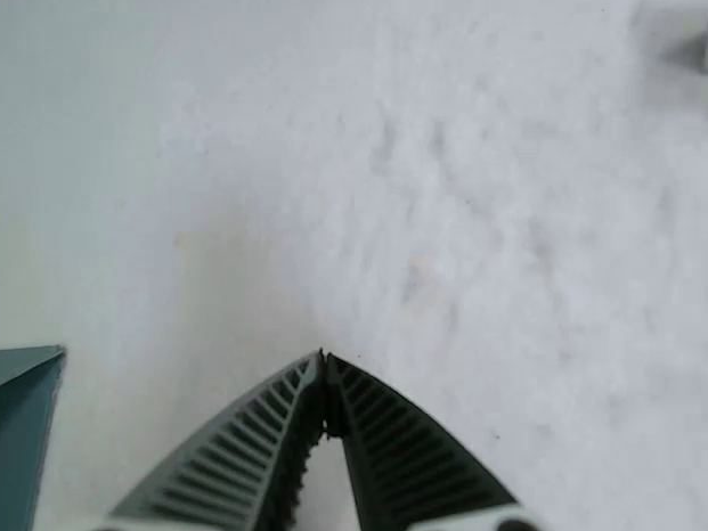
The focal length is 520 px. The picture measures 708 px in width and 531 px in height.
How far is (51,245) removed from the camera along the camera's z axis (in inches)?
7.61

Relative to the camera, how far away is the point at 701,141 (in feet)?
0.458

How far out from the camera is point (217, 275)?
0.170 metres

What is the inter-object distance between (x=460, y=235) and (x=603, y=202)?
39 mm

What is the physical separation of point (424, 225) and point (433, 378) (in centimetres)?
4.5

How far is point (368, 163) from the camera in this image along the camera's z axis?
16.6 centimetres

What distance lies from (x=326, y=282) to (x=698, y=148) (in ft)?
0.354

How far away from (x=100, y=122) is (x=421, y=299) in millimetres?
146

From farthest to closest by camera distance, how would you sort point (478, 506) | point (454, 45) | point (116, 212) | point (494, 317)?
point (116, 212) → point (454, 45) → point (494, 317) → point (478, 506)

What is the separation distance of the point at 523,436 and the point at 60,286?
0.163 m

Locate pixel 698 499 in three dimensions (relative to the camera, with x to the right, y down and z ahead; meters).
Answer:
(0.079, 0.054, 0.121)

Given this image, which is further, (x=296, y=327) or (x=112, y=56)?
(x=112, y=56)

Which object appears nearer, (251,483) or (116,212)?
(251,483)

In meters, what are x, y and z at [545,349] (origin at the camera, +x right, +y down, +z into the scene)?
(0.050, 0.022, 0.138)

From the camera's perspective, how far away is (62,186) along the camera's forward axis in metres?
0.200

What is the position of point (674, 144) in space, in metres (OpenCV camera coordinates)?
(0.086, -0.033, 0.142)

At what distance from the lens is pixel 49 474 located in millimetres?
168

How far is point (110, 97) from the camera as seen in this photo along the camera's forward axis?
0.670 ft

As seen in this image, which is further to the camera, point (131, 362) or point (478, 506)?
point (131, 362)

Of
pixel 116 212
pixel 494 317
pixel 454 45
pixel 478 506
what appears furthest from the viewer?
pixel 116 212

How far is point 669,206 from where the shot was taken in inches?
5.45

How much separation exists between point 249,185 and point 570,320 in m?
0.109

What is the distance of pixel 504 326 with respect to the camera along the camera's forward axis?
0.466ft
